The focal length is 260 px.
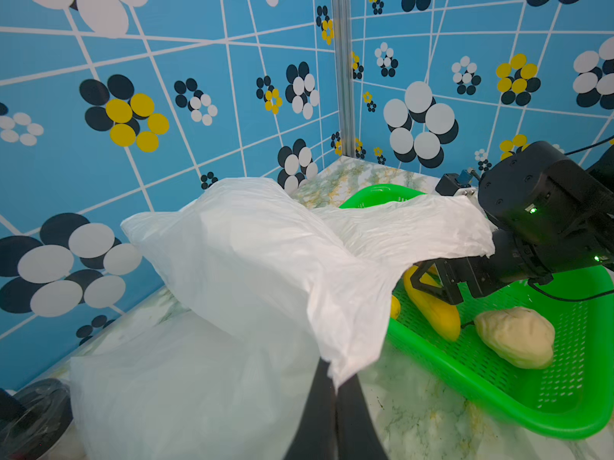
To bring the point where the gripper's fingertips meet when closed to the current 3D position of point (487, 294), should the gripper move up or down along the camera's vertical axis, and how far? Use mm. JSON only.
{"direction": "down", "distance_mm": 22}

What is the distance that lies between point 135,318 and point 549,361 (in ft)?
1.97

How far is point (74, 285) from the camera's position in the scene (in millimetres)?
457

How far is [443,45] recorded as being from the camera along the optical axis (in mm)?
556

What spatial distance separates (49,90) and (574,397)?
2.242ft

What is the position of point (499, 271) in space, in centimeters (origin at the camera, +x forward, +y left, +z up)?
(26.8, -21.3, -4.3)

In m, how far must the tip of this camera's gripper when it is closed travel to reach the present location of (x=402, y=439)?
0.29

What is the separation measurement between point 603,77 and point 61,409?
90.3cm

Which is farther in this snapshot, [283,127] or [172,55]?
[283,127]

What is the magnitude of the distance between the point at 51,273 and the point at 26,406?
0.21 metres

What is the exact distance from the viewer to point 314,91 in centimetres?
70.1

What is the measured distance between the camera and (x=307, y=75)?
66.4 cm

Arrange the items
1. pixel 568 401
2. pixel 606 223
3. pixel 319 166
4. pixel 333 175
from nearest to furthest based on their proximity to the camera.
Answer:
pixel 606 223 < pixel 568 401 < pixel 333 175 < pixel 319 166

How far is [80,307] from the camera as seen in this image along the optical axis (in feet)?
1.55

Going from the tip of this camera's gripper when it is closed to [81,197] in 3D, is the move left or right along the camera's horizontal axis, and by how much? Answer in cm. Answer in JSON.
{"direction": "left", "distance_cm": 34.7}

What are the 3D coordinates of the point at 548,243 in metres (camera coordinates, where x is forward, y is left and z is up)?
(0.213, -0.219, -0.012)

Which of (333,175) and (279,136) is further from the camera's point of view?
(333,175)

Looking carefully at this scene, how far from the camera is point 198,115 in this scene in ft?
1.66

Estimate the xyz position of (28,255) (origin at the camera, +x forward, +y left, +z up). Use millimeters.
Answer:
(408, 385, -31)

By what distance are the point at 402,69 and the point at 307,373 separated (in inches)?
28.22

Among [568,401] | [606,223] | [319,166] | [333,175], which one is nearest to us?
[606,223]

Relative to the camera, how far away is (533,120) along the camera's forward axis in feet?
1.68

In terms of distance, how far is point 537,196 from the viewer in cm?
18.5

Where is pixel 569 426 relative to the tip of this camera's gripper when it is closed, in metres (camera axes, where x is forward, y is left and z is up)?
(0.109, -0.211, -0.111)

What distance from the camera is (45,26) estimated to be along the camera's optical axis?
0.34 m

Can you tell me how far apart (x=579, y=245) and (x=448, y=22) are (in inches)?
22.23

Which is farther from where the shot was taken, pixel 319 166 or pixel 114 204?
pixel 319 166
